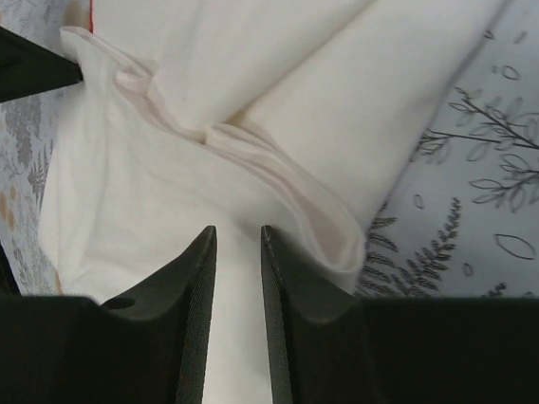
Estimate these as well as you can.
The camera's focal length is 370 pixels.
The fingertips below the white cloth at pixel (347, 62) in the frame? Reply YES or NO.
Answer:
YES
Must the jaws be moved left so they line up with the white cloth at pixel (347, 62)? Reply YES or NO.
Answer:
NO
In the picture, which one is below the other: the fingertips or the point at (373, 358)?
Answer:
the point at (373, 358)
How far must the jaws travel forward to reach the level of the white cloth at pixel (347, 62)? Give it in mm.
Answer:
40 millimetres
